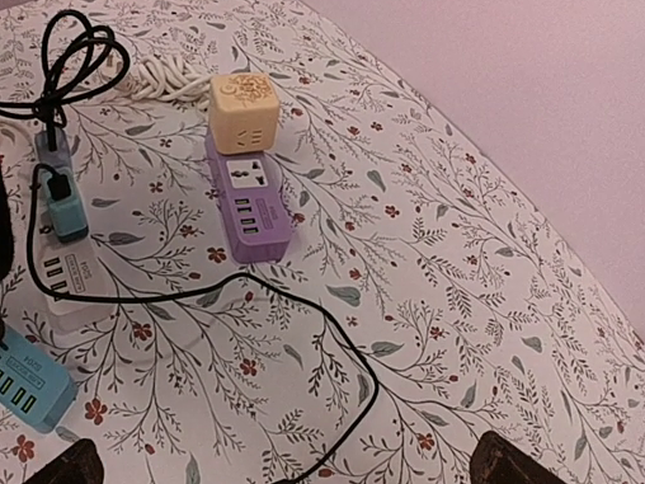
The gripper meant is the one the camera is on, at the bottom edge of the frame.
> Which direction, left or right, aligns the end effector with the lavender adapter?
left
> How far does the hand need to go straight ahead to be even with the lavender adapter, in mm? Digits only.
287
